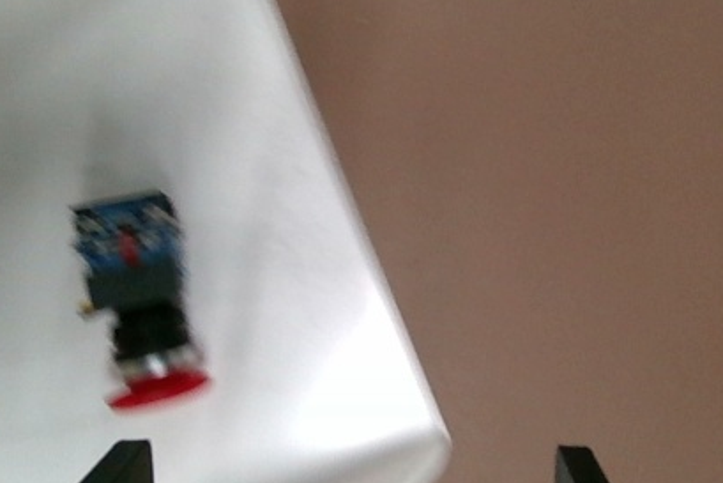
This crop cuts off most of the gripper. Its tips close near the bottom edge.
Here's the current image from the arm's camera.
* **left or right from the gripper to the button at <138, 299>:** Left
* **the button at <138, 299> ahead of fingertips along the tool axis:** 11.7cm
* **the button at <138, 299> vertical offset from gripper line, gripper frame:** Up: 1.1cm
